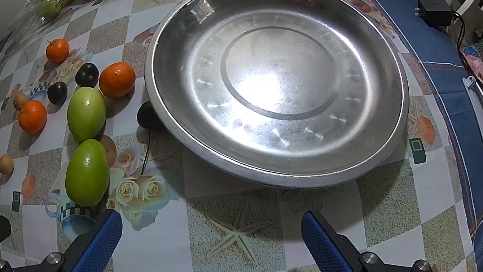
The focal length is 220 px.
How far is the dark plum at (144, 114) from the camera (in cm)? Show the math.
Physical size ≈ 2.2 cm
Endpoints: (140, 106), (153, 129)
Size in the image = √((153 - 140)² + (129 - 106)²) = 26 px
Distance = focal length · physical size / size in the image = 220 · 2.2 / 26 = 18.6 cm
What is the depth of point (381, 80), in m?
0.15
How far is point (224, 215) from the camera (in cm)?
15.4
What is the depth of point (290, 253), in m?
0.14
